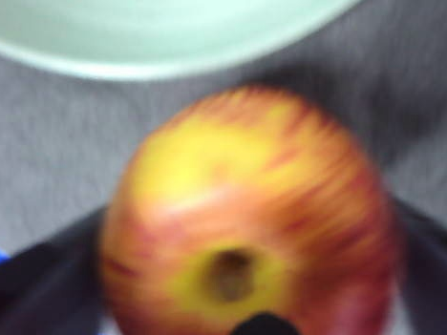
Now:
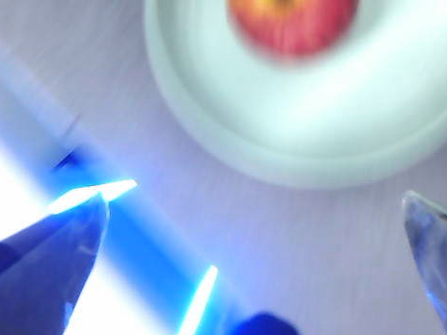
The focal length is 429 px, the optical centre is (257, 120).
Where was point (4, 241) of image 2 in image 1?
on the gripper
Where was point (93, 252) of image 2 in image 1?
on the gripper
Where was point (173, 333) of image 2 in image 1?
out of view
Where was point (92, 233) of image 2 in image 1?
on the gripper
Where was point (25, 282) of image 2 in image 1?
on the gripper
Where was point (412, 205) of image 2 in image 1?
moved
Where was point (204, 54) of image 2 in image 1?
out of view
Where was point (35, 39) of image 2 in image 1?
out of view
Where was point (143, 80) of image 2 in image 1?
out of view
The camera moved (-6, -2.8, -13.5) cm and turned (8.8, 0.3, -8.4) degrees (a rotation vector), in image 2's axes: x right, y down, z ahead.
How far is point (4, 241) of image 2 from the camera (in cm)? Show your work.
In image 1: it moves with the camera, so can't triangulate
Depth ≈ 7.5 cm
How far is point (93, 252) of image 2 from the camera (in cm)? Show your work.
In image 1: it moves with the camera, so can't triangulate
Depth ≈ 9.2 cm
